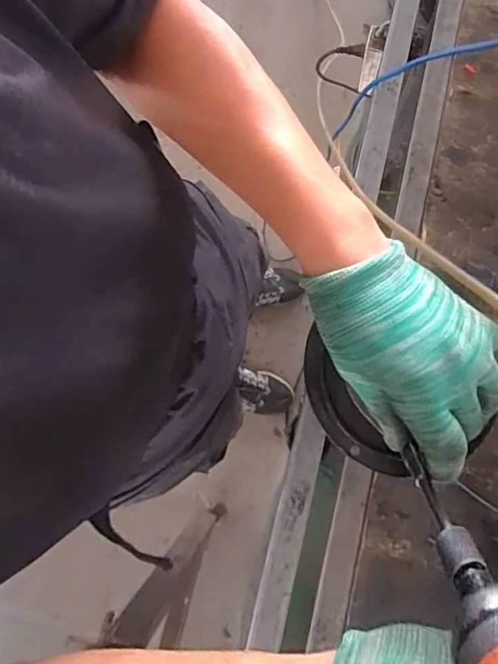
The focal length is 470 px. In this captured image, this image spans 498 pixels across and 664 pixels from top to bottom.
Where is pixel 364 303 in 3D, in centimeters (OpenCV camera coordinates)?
(6.9, -2.1, 27.3)

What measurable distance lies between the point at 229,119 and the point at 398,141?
3.346 feet

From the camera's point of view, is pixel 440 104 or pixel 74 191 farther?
pixel 440 104

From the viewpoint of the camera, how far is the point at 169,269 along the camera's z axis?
0.34 meters

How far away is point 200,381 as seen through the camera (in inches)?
17.22

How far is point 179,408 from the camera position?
1.434 ft

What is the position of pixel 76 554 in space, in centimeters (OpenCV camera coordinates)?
(-37.3, 46.5, 133.5)

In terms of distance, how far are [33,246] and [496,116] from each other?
626 millimetres

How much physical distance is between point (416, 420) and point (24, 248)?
0.21 m

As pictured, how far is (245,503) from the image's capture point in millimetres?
1421

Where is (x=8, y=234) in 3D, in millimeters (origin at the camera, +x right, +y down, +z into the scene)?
(-100, -47, 215)

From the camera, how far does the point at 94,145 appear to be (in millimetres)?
249

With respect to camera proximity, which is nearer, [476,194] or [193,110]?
[193,110]

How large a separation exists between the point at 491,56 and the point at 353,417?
0.58m

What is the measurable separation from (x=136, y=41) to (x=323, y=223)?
181mm

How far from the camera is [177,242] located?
34.1cm

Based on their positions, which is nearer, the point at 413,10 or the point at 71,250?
the point at 71,250

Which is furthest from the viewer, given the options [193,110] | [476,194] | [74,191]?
[476,194]

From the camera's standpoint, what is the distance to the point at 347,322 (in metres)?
0.28

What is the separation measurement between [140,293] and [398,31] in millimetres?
618

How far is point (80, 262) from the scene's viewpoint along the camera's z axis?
0.25 meters

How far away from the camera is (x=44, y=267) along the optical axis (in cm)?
23.5

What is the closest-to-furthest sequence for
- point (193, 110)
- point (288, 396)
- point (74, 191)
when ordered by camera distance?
point (74, 191) → point (193, 110) → point (288, 396)
